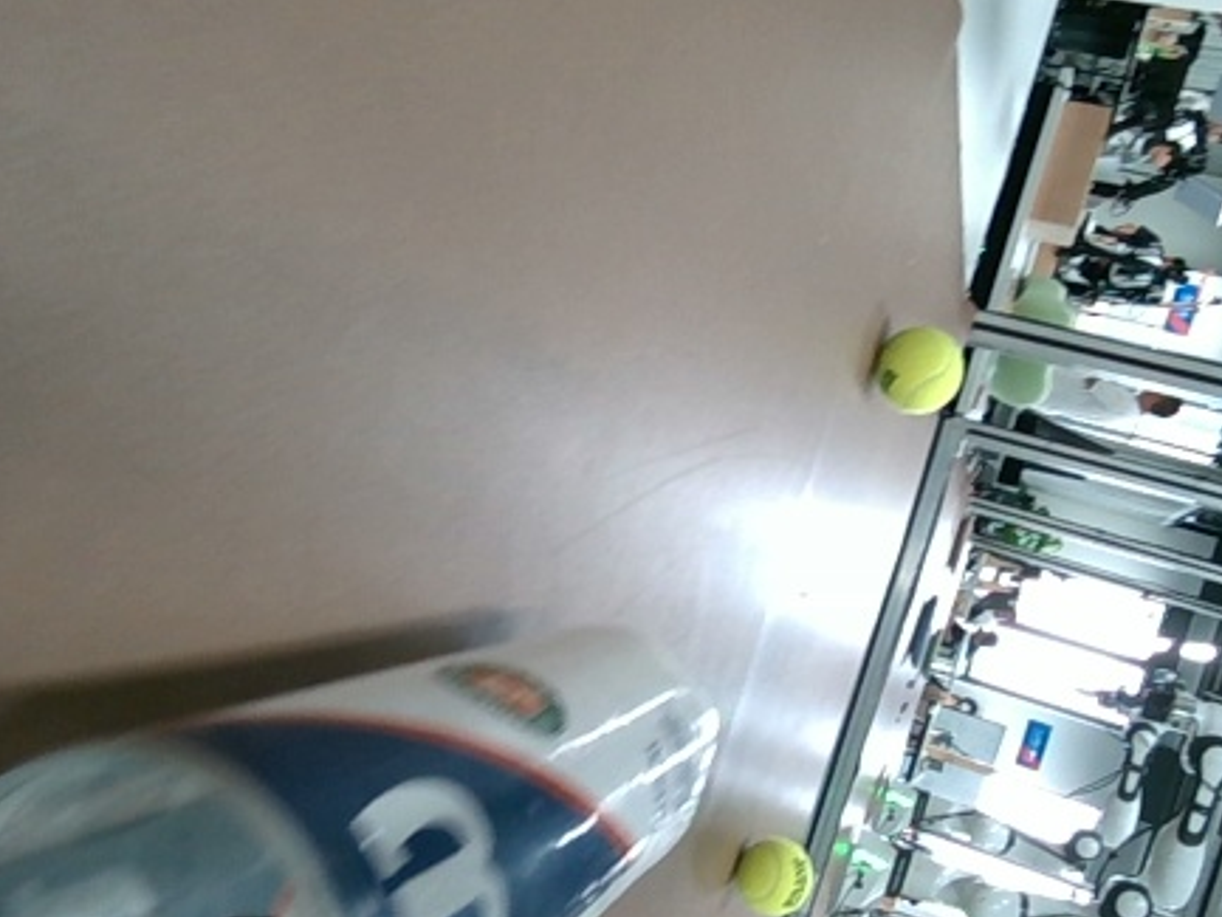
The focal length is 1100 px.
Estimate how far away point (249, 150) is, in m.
0.183
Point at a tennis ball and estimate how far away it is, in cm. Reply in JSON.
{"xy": [921, 365], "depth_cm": 86.7}
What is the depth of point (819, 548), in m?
0.928
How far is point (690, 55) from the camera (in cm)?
34.7
